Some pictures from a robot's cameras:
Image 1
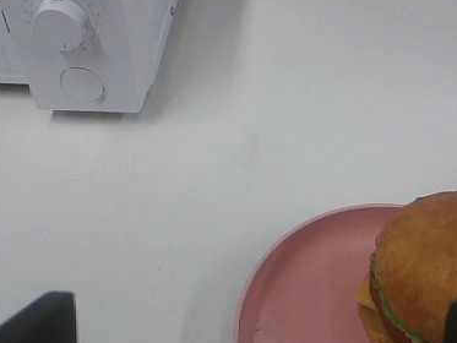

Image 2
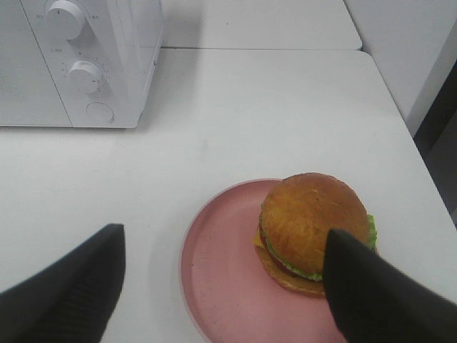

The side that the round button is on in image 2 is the left.
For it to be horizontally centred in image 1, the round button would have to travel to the right.
